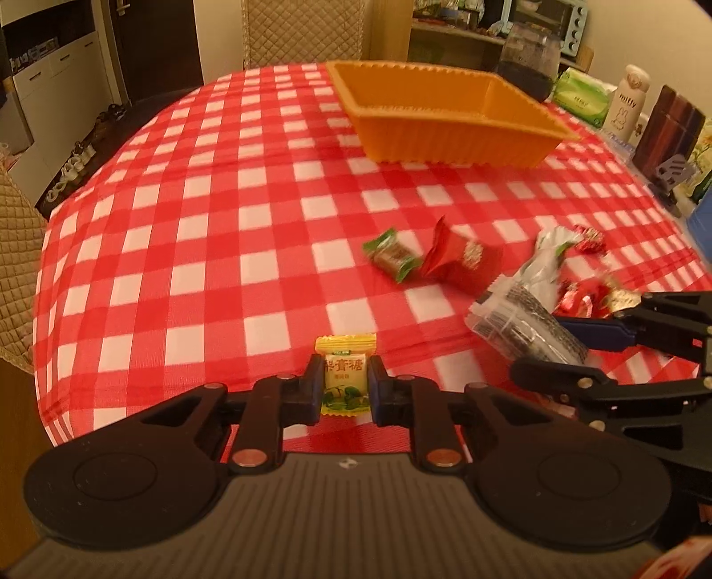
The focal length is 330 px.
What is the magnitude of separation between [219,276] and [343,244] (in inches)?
3.81

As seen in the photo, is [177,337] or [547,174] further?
[547,174]

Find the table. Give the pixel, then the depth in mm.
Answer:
[200,222], 263 mm

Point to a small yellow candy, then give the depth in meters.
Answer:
[345, 379], 0.140 meters

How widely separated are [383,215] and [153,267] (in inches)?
7.70

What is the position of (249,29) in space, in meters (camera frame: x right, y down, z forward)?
(-0.331, -0.852, 0.850)

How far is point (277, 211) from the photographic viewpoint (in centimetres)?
27.3

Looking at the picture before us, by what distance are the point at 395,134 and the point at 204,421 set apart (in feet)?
0.939

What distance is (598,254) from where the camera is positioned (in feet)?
0.871

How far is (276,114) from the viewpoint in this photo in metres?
0.396

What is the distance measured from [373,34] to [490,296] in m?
1.402

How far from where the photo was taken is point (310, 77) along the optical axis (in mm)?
499

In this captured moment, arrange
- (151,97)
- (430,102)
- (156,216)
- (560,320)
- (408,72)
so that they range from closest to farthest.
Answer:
1. (560,320)
2. (156,216)
3. (408,72)
4. (430,102)
5. (151,97)

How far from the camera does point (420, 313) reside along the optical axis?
217mm

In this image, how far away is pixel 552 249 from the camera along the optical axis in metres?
0.223

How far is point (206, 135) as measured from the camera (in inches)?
14.22

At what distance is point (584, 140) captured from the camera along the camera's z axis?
44.3 centimetres

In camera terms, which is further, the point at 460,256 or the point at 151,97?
the point at 151,97

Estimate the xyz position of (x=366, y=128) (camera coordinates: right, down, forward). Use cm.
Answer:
(1.7, -13.9, 27.9)
